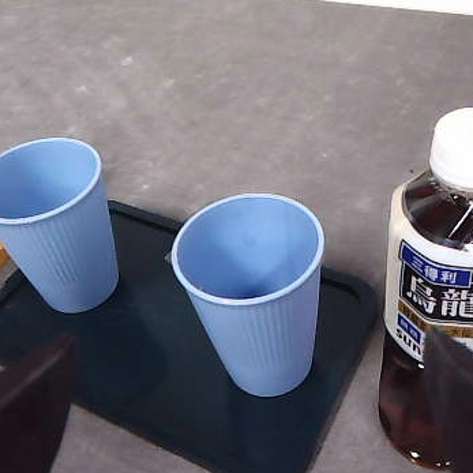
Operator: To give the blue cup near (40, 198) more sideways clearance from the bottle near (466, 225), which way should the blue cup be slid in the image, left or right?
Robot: left
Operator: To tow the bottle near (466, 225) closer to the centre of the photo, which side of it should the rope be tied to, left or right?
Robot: left
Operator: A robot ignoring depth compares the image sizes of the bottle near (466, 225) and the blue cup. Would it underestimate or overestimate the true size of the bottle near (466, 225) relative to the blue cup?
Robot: overestimate
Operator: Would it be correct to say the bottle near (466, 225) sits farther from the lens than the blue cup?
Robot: no
